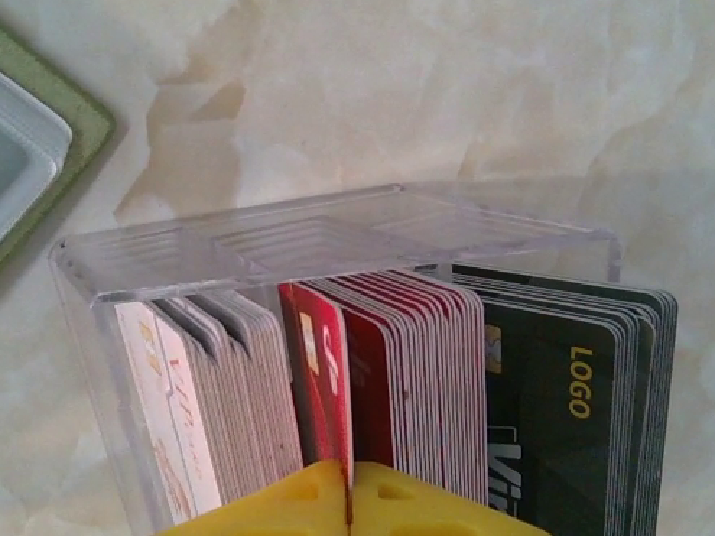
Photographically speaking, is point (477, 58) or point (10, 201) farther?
point (477, 58)

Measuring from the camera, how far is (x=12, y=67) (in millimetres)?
124

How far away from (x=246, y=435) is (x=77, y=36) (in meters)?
0.099

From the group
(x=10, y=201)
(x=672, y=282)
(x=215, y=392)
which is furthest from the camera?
(x=672, y=282)

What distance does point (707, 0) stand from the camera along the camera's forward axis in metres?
0.170

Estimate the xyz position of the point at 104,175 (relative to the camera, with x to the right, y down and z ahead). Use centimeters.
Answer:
(-6.3, -2.3, 14.0)

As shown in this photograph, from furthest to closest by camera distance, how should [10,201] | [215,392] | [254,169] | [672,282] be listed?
[672,282]
[254,169]
[10,201]
[215,392]

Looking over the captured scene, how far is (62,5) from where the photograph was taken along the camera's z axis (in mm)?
128

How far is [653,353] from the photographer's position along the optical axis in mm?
103

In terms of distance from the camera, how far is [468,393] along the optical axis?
10.6cm

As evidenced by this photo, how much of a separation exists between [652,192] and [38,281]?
0.184 metres

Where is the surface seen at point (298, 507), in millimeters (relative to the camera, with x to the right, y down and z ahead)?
(-8, 32, 74)

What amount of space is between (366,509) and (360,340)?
32mm

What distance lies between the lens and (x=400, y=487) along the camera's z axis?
81mm

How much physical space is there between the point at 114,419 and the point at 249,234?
0.068 metres

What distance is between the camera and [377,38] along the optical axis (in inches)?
5.85

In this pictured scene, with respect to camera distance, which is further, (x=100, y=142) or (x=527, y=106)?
(x=527, y=106)

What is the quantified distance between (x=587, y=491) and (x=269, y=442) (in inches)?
2.54

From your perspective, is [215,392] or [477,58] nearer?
[215,392]

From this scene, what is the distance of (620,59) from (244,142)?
0.112m

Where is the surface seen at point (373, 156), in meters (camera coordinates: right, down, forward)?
(0.004, -0.031, 0.157)

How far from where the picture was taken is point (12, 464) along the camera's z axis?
0.511ft

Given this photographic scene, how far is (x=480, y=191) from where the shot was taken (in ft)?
0.554
